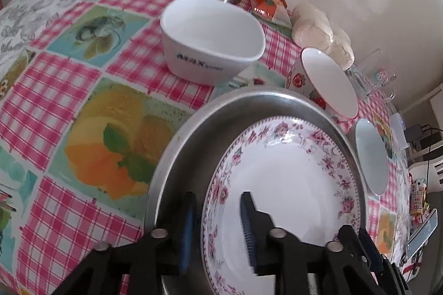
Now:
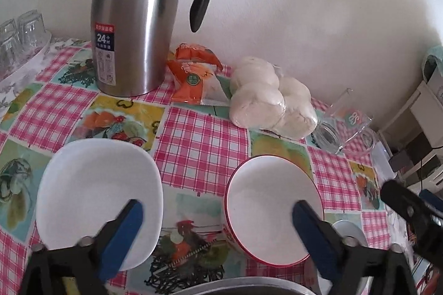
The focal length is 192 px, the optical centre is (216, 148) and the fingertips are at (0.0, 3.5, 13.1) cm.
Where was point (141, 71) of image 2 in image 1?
out of view
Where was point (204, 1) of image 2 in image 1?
out of view
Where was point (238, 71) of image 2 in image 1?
[299, 8]
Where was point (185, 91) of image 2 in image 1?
[263, 8]
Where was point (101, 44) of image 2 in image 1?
out of view
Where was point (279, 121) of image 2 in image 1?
[327, 49]
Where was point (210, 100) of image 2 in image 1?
[278, 20]
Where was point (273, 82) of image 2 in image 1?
[326, 20]
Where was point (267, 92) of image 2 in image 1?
[322, 24]
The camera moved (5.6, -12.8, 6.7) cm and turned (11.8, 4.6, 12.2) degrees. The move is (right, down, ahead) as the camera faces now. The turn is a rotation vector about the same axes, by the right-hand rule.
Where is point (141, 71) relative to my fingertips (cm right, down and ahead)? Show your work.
In image 1: out of view, so can't triangulate
Estimated depth ≈ 24.6 cm
Right of the camera ≈ -10.8 cm
Down from the camera ≈ -11.1 cm
Offset = (right, down, depth) - fingertips = (-10.8, -11.1, 24.6) - (0.0, 3.5, 13.1) = (-10.8, -14.6, 11.5) cm
Between the fingers? no
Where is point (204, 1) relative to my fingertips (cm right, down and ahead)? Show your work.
In image 1: out of view, so can't triangulate
Estimated depth ≈ 17.2 cm
Right of the camera ≈ -1.3 cm
Down from the camera ≈ -16.9 cm
Offset = (right, down, depth) - fingertips = (-1.3, -16.9, 17.2) - (0.0, 3.5, 13.1) = (-1.3, -20.4, 4.1) cm
Between the fingers? no
